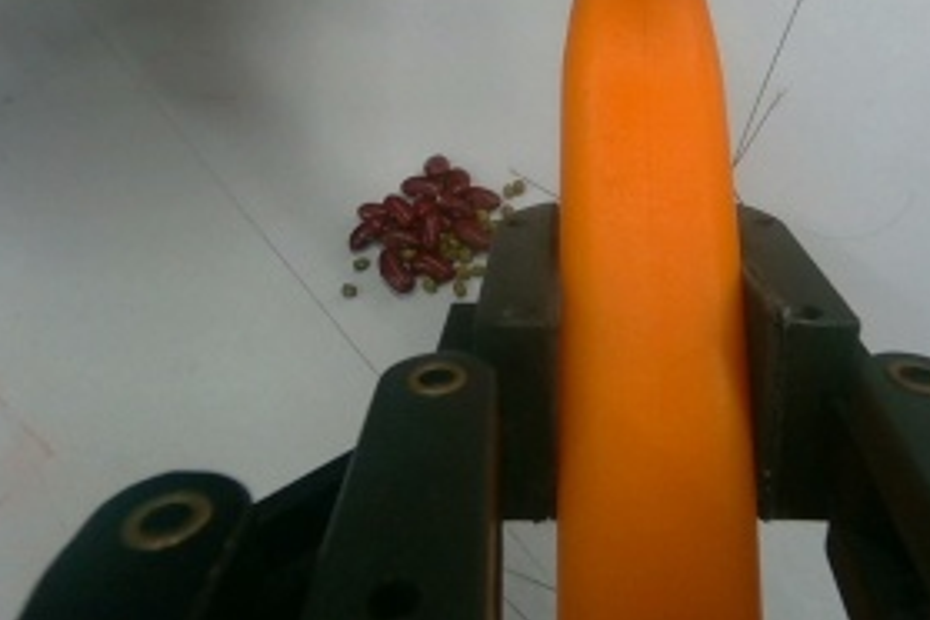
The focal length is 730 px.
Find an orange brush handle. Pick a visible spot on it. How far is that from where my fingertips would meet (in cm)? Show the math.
Where the fingertips would meet: pixel (626, 264), depth ~ 11.2 cm
Orange brush handle: pixel (655, 415), depth ~ 8.0 cm
Ahead = object depth - fingertip depth = 8.0 - 11.2 = -3.2 cm
Right of the fingertips ~ 0.1 cm
Down from the fingertips ~ 1.5 cm
Straight-line distance = sqrt(ahead**2 + right**2 + down**2) = sqrt((-3.2)**2 + 0.1**2 + 1.5**2) = 3.5 cm
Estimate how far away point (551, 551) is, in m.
0.197
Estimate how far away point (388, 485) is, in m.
0.057
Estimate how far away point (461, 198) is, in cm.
25.1
